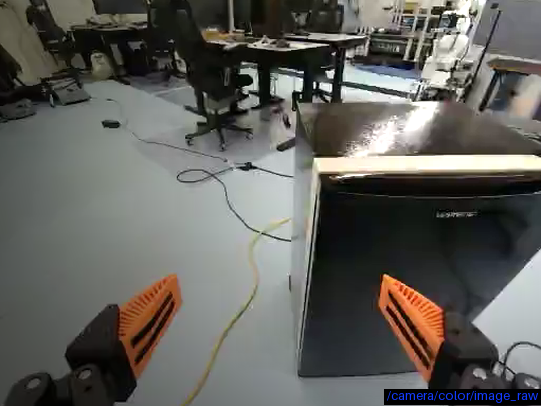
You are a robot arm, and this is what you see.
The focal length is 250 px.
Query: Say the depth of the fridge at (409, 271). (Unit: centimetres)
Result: 50
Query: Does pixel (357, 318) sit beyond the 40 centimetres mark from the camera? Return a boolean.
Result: true
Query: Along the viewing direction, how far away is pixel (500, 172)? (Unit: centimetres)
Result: 41
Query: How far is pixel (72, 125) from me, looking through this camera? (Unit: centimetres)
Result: 301
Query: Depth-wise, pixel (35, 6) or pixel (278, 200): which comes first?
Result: pixel (278, 200)
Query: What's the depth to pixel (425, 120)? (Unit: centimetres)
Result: 60
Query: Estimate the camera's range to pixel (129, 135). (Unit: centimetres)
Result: 272
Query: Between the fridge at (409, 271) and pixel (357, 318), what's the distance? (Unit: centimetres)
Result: 20
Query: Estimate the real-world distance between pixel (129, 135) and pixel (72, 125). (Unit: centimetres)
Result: 87
